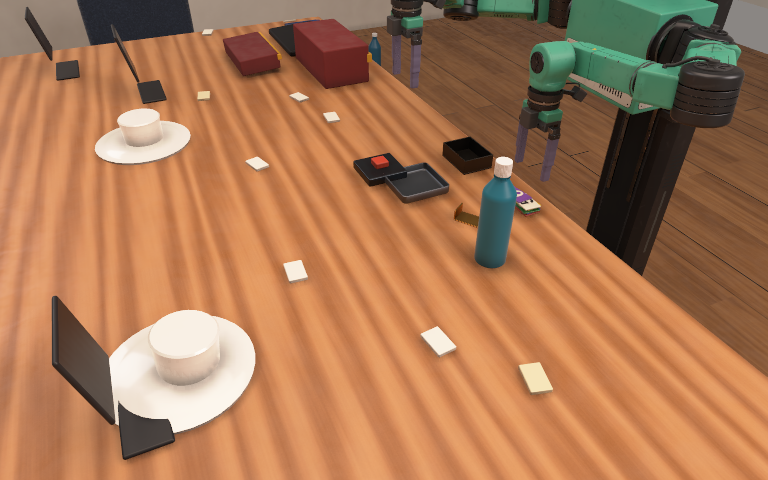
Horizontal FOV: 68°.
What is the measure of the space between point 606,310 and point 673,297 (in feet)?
4.265

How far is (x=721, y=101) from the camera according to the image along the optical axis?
0.860m

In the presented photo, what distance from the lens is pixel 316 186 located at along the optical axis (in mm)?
1342

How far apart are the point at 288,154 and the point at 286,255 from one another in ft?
1.352

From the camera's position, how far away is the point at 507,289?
3.481ft

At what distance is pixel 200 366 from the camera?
0.859 m

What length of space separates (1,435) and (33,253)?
440 millimetres

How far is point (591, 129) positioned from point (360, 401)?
277.3 centimetres

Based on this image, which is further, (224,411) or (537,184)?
(537,184)

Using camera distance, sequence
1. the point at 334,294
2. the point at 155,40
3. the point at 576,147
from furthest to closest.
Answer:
the point at 576,147 → the point at 155,40 → the point at 334,294

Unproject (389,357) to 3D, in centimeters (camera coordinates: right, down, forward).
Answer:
(0.9, 19.1, 93.0)

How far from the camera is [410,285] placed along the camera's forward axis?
106.9 centimetres

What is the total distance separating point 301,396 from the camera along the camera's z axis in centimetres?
86.9

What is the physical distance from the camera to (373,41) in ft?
11.823

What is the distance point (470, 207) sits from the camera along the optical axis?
1275 mm

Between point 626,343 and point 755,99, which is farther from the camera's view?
point 755,99

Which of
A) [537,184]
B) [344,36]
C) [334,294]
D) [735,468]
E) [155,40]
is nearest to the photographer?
[735,468]

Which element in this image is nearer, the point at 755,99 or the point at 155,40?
the point at 155,40

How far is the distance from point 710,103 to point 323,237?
0.724 metres

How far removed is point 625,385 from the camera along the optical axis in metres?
0.887

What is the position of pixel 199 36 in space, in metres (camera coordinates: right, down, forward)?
(-0.705, -0.777, 2.192)

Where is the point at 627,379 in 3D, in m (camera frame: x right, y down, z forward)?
(0.380, 0.218, 0.896)

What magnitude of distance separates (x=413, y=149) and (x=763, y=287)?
1576 mm
